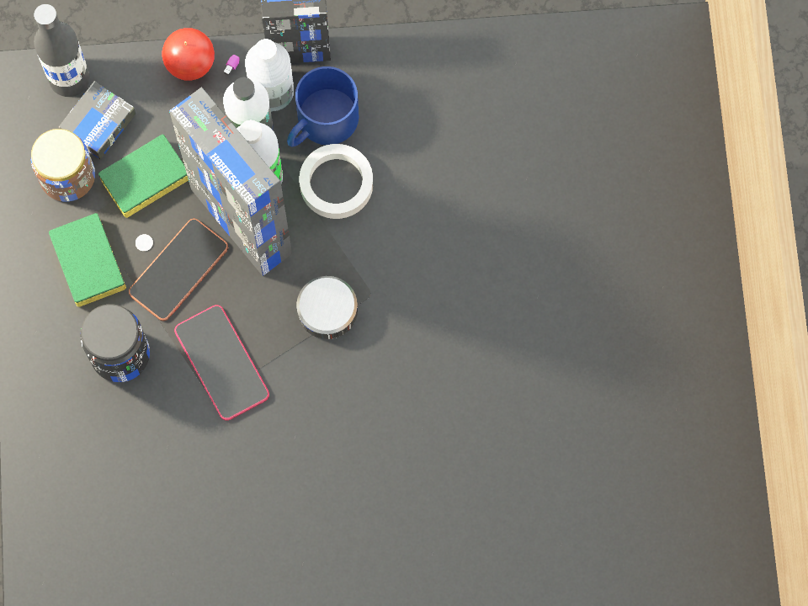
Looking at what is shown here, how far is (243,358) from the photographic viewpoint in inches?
125.65

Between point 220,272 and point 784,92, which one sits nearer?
point 220,272

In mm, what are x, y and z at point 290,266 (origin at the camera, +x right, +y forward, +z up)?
(-161, 3237, 52)

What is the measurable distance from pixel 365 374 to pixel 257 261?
220 millimetres

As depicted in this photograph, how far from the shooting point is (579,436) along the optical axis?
316.9cm

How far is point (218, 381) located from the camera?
318.2cm

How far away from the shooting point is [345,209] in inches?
127.40

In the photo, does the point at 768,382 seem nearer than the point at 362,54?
Yes

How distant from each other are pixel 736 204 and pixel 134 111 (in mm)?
874

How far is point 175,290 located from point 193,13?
110.1 centimetres

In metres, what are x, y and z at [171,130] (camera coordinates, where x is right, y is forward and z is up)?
(-0.337, 3.296, 0.250)

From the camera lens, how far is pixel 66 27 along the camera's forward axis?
10.393ft

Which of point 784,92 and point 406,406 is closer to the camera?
point 406,406

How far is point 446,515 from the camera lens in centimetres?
313.8

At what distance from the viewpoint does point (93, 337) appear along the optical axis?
308.3 cm

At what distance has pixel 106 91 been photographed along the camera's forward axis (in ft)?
10.765

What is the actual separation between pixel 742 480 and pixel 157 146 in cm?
95.2

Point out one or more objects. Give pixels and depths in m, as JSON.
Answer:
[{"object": "sponge", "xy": [87, 260], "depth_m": 3.212}, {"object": "jar", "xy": [62, 165], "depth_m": 3.178}]
